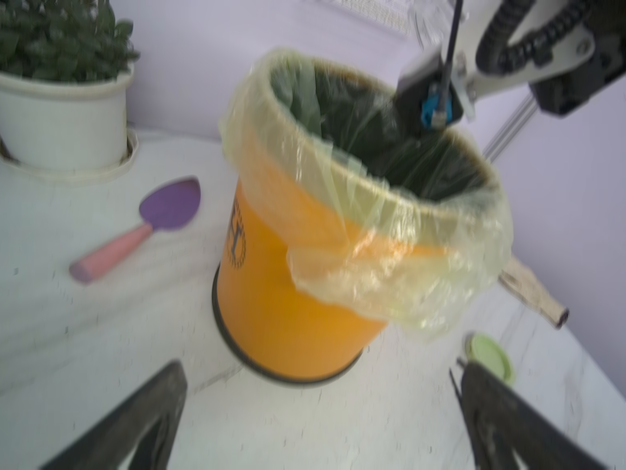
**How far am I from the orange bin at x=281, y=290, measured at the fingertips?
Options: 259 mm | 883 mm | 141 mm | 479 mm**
141 mm

